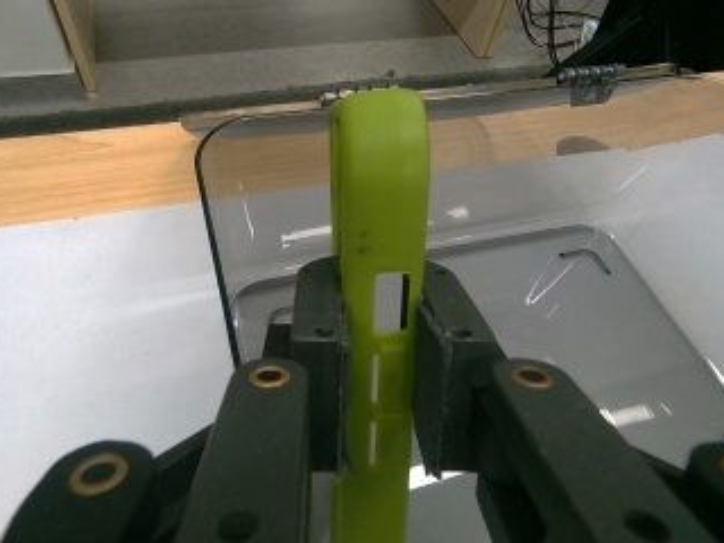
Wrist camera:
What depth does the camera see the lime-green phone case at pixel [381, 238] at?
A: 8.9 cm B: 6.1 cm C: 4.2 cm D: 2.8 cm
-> A
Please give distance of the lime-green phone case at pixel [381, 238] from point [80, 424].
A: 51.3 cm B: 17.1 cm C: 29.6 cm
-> B
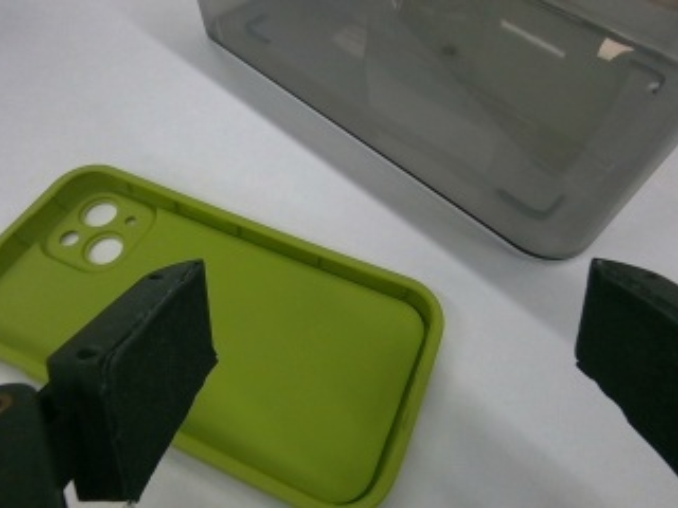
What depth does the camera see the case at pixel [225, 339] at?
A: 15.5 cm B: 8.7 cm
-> A
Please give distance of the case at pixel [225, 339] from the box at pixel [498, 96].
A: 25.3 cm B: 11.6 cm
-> B
